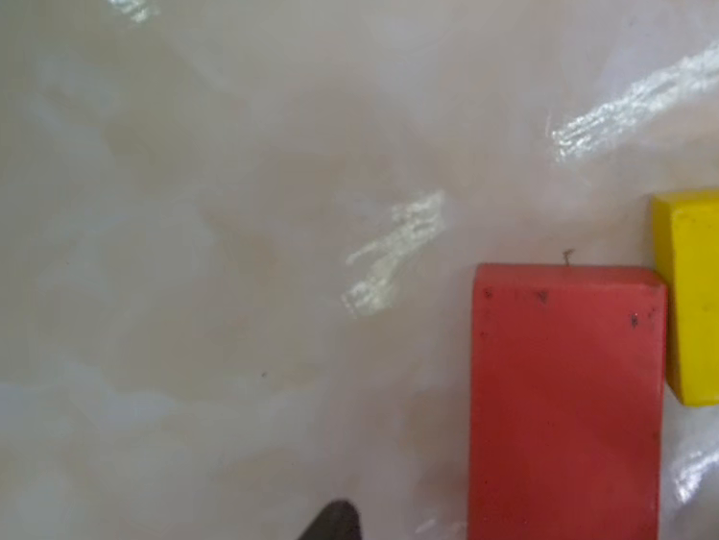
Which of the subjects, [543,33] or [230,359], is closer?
[543,33]

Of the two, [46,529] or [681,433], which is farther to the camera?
[46,529]

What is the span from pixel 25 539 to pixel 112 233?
0.051 metres

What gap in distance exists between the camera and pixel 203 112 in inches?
4.56

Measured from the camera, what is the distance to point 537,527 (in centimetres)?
10.0

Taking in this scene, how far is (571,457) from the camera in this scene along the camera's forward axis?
9.7 cm

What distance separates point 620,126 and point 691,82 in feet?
0.047

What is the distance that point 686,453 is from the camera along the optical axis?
4.24 inches

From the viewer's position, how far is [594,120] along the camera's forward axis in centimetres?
10.1

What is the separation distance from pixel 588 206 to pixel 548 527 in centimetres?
4.7

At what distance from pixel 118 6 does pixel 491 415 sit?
0.281ft

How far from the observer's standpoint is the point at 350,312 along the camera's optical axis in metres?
0.116

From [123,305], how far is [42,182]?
23 mm

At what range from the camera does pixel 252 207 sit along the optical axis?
0.383 ft

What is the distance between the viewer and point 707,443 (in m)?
0.107

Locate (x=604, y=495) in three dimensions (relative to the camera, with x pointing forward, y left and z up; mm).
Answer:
(97, -37, -32)

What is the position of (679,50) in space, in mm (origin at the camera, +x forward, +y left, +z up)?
(95, -52, 34)

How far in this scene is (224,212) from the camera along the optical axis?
11.8 cm

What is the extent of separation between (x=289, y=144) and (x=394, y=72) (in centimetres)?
2.1

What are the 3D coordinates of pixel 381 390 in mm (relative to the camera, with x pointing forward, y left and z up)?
(118, -5, -19)
